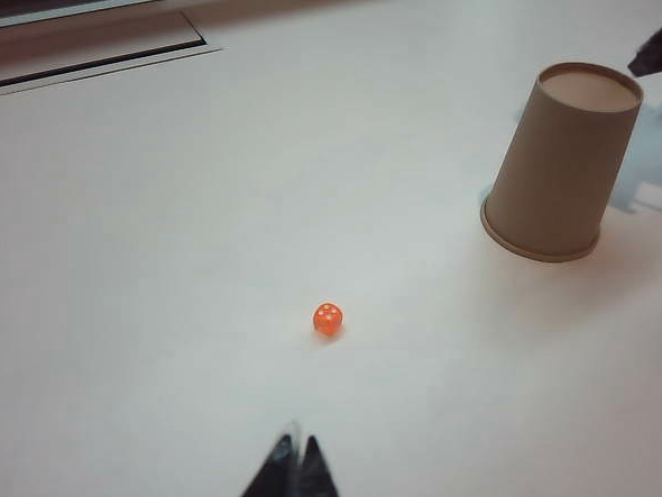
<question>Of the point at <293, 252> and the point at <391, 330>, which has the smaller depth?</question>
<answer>The point at <391, 330>.</answer>
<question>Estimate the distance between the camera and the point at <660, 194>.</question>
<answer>Around 340 mm.</answer>
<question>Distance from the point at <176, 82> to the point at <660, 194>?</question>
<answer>Around 390 mm.</answer>
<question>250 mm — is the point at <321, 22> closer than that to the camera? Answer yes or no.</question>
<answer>No.</answer>
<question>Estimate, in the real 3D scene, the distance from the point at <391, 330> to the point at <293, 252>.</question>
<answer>Around 78 mm.</answer>
